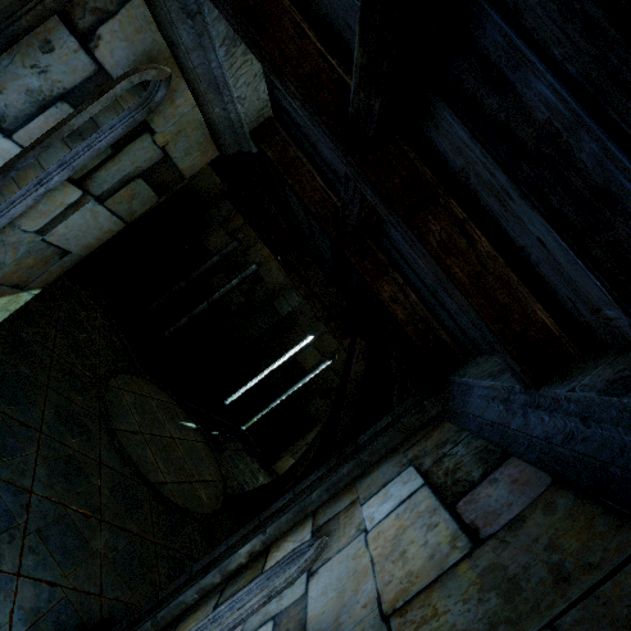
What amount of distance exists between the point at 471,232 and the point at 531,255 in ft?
0.99

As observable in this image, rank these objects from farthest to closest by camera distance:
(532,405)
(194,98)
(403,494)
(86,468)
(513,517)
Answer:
(86,468) → (194,98) → (403,494) → (532,405) → (513,517)

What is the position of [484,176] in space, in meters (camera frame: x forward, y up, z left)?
(1.80, 0.59, -0.72)

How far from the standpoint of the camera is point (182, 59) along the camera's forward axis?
118 inches

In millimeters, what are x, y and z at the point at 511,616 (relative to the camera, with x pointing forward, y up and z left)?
(1147, -866, -561)

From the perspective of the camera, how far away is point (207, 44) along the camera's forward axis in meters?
2.89

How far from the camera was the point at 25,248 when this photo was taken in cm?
348

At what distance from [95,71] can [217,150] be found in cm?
161

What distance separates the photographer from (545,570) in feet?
3.98

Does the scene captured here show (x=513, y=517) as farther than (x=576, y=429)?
No

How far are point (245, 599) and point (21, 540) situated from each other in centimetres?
269

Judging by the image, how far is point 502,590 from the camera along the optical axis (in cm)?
125

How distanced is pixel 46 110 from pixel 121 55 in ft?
1.92

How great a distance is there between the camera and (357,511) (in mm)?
2677

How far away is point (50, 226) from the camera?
348cm

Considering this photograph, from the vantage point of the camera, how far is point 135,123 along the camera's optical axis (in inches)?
123

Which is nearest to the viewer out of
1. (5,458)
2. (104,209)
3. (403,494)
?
(403,494)

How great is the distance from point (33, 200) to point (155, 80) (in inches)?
49.9

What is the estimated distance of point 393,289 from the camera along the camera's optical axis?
3.70m

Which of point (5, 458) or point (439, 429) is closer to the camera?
point (439, 429)

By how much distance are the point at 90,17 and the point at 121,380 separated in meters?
6.71

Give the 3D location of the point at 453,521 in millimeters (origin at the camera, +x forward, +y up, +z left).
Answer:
(1792, -919, -612)

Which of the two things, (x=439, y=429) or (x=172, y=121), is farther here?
(x=172, y=121)
